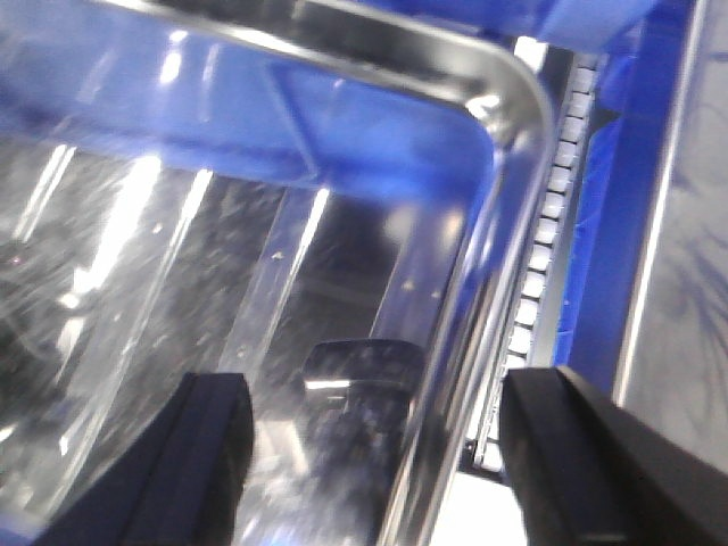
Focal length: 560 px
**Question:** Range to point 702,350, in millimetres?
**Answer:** Maybe 225 millimetres.

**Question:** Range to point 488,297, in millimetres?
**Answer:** Maybe 202 millimetres.

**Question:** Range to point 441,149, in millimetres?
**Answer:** Maybe 242 millimetres.

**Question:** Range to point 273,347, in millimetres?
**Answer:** Maybe 273 millimetres.

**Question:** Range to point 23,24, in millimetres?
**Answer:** Maybe 218 millimetres.

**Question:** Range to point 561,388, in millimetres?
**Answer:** Maybe 104 millimetres.

